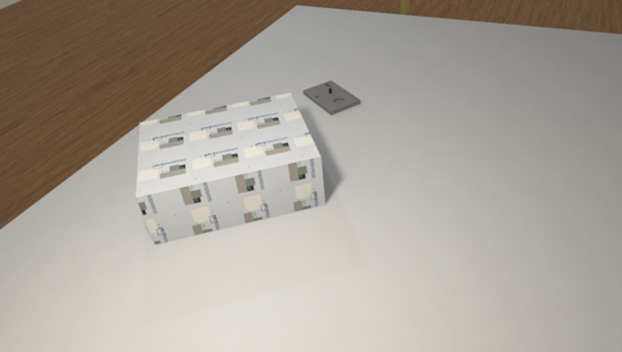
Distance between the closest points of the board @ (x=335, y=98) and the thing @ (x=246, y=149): 93 millimeters
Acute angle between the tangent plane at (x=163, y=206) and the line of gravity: 0 deg
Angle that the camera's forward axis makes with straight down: 52 deg
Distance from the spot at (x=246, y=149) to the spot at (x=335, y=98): 319 millimeters
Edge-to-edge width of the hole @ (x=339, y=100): 23 millimeters
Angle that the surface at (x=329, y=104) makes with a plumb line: 90 deg
